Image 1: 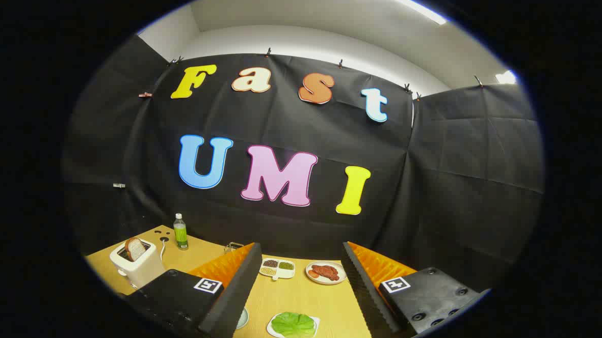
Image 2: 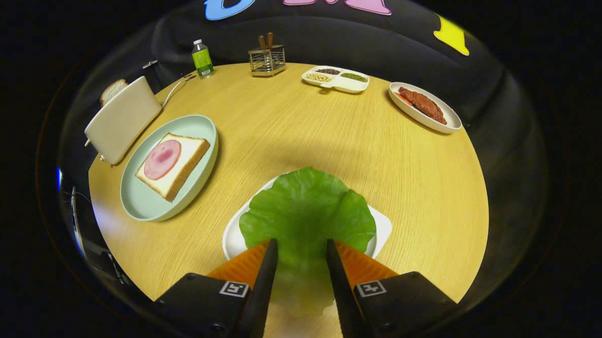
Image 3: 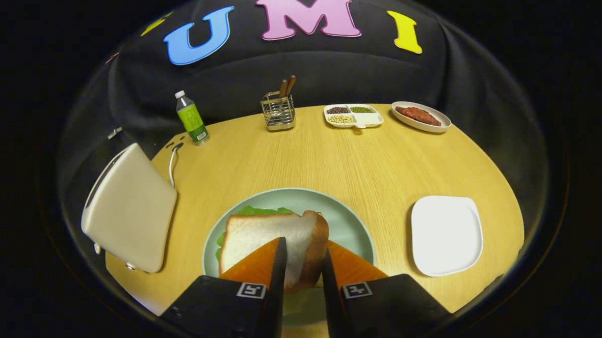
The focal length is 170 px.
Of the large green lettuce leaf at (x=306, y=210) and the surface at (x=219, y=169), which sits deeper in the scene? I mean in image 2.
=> the surface at (x=219, y=169)
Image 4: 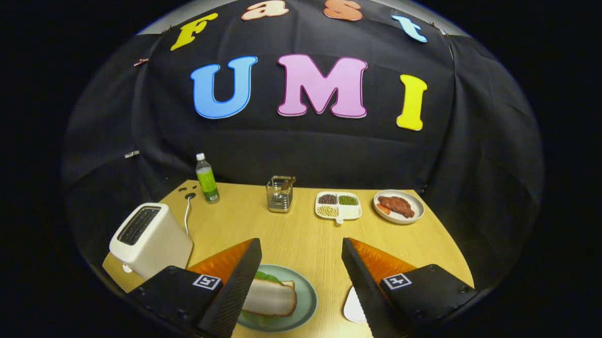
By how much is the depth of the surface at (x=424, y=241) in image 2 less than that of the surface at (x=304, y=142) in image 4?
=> 51.6 centimetres
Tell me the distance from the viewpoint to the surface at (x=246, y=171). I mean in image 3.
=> 33.7 centimetres
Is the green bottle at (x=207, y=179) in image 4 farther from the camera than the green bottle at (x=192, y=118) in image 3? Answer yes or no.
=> yes
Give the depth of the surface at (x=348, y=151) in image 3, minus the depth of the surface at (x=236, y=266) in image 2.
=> 24.9 centimetres
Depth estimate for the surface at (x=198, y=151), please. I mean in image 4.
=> 69.7 centimetres
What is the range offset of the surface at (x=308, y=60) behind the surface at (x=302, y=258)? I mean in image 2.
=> 36.1 centimetres
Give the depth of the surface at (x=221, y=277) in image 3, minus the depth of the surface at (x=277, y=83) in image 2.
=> -31.8 centimetres
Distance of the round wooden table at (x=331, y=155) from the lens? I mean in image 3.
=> 33.7 centimetres
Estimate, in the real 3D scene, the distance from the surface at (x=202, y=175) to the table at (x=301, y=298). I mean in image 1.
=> 79.2 centimetres
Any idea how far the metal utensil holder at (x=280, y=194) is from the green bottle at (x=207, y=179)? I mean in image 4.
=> 28.0 centimetres
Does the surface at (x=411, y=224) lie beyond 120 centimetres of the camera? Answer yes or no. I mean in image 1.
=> no
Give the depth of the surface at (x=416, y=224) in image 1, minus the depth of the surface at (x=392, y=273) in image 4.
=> 68.0 centimetres
